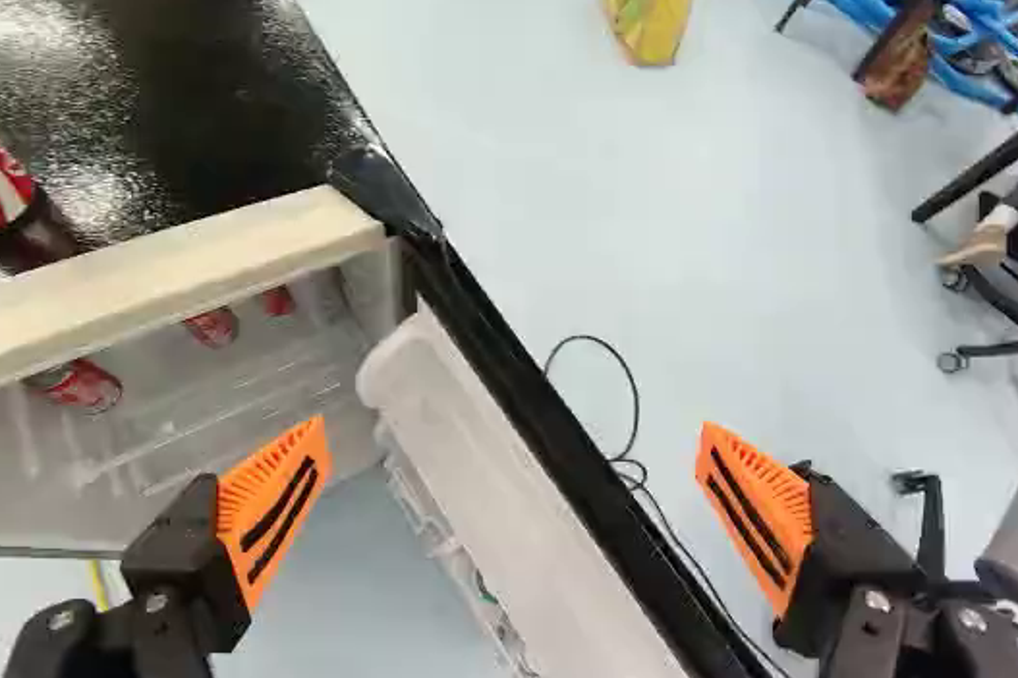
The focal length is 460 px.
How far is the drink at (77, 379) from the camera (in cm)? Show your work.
True size ≈ 5.8 cm
Opposite edges: (62, 404), (88, 362)
Size in the image = √((88 − 62)² + (404 − 362)²) = 49 px
Distance from the camera = focal length × true size / size in the image = 460 × 5.8 / 49 = 54.4 cm
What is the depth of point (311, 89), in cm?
38.1
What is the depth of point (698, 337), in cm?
134.6
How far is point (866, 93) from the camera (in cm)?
214.5
